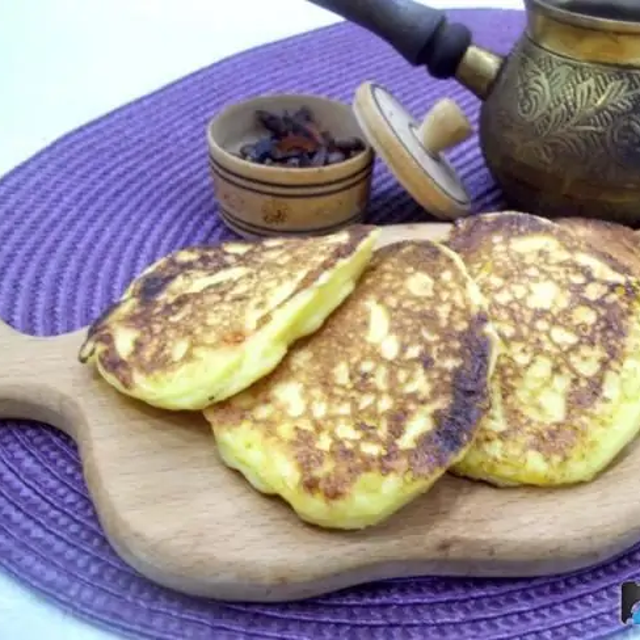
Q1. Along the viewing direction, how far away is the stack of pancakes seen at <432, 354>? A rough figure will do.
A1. Looks like 45 cm.

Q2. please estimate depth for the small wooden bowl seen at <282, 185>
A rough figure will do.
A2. 53 cm.

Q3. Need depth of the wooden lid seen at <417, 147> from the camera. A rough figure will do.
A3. Around 56 cm.

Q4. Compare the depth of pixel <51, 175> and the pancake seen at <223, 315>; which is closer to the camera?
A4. The pancake seen at <223, 315> sits closer.

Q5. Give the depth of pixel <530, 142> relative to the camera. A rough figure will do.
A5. Close to 55 cm.

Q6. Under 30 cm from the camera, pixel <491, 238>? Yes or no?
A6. no

